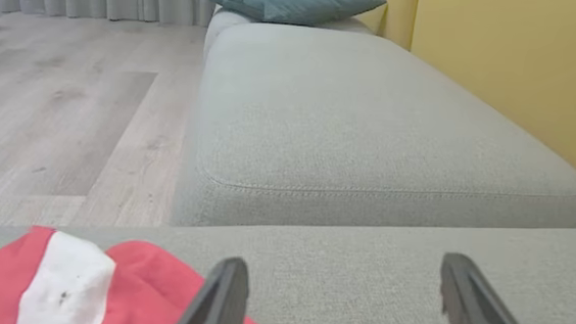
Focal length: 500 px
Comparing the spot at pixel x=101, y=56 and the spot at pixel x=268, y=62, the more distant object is the spot at pixel x=101, y=56.
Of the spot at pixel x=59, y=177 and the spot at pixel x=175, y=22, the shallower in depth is the spot at pixel x=59, y=177.
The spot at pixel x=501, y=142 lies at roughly 70.2 centimetres from the camera.
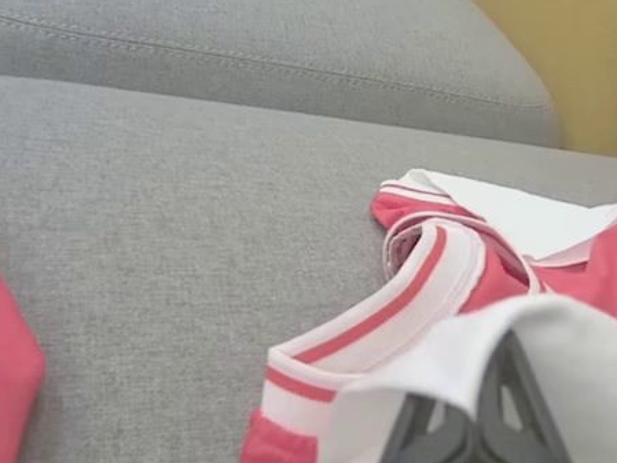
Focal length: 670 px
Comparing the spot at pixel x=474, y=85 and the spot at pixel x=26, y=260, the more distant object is the spot at pixel x=474, y=85.
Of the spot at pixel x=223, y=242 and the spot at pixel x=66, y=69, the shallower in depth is the spot at pixel x=223, y=242.
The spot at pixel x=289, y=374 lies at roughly 17.0 centimetres from the camera.
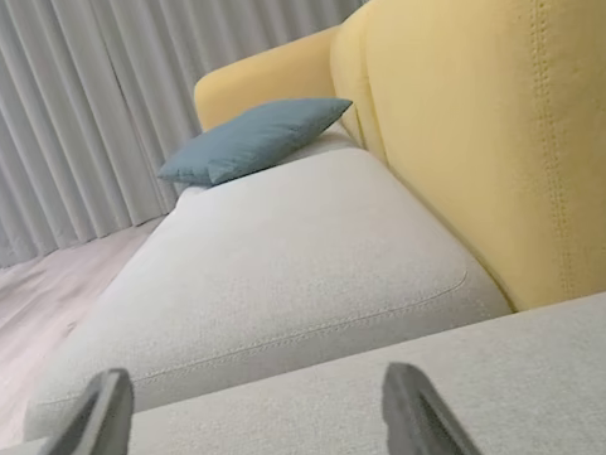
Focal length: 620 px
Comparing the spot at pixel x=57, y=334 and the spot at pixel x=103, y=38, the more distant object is the spot at pixel x=103, y=38.
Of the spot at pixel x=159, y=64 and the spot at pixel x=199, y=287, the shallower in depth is the spot at pixel x=199, y=287.
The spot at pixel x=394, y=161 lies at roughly 140.2 centimetres from the camera.
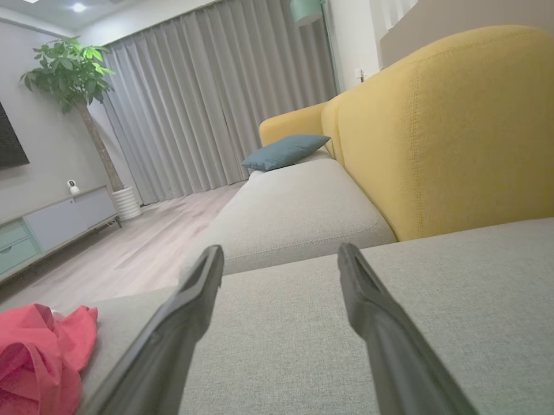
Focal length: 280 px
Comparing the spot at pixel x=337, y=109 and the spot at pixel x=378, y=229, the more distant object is the spot at pixel x=337, y=109.
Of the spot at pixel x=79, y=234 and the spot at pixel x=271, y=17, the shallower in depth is the spot at pixel x=79, y=234.
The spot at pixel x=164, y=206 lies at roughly 367.6 centimetres from the camera.
